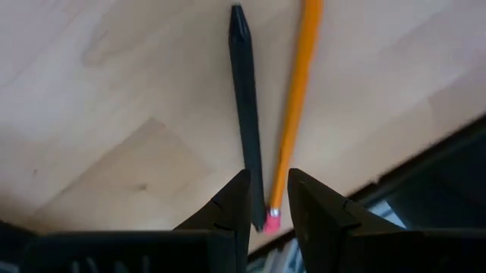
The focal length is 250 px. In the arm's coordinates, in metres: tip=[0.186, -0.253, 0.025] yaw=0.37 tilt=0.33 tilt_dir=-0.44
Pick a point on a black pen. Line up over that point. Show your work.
Black pen: at (246, 114)
Going straight down, the gripper lands at: (248, 138)
Error right in the image ~ -0.001 m
Error up in the image ~ 0.016 m
Image right, in the arm's axes = (cos(yaw), sin(yaw)) = (cos(0.37), sin(0.37)) = (0.932, 0.362)
Image up, in the arm's axes = (-sin(yaw), cos(yaw)) = (-0.362, 0.932)
Move = error right * image right + error up * image up = -0.001 * (0.932, 0.362) + 0.016 * (-0.362, 0.932) = (-0.007, 0.015) m
Goal = tip + move = (0.186, -0.253) + (-0.007, 0.015) = (0.179, -0.238) m
Distance to move = sqrt((-0.007)**2 + 0.015**2) = 0.017 m
Lined up to begin with (within 0.02 m)? 0.017 < 0.02, so yes
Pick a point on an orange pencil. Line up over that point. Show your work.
Orange pencil: at (295, 98)
Going straight down, the gripper lands at: (248, 138)
Error right in the image ~ 0.025 m
Error up in the image ~ 0.023 m
Image right, in the arm's axes = (cos(yaw), sin(yaw)) = (cos(0.37), sin(0.37)) = (0.932, 0.362)
Image up, in the arm's axes = (-sin(yaw), cos(yaw)) = (-0.362, 0.932)
Move = error right * image right + error up * image up = 0.025 * (0.932, 0.362) + 0.023 * (-0.362, 0.932) = (0.015, 0.030) m
Goal = tip + move = (0.186, -0.253) + (0.015, 0.030) = (0.201, -0.223) m
Distance to move = sqrt(0.015**2 + 0.030**2) = 0.034 m
Lined up to begin with (within 0.02 m)? 0.034 >= 0.02, so no
